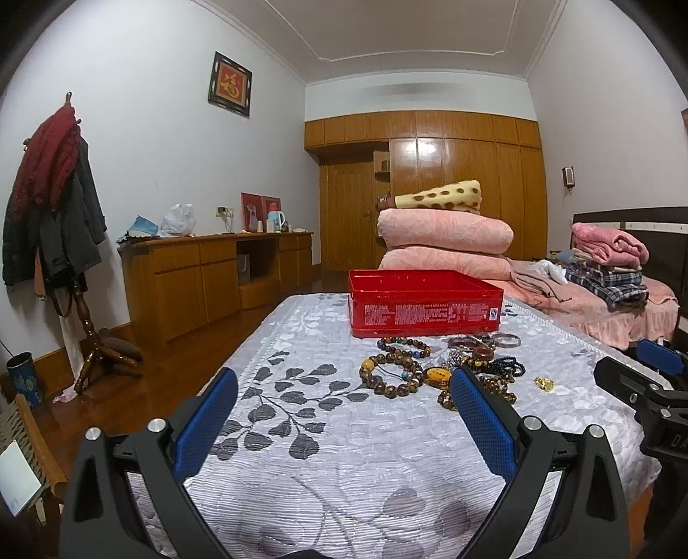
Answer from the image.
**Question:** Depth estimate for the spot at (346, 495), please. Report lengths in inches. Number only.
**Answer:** 4.9

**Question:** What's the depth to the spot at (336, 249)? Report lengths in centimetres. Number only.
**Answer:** 432.0

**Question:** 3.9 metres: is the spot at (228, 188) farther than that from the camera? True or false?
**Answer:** false

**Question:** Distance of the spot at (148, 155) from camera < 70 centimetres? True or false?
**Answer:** false

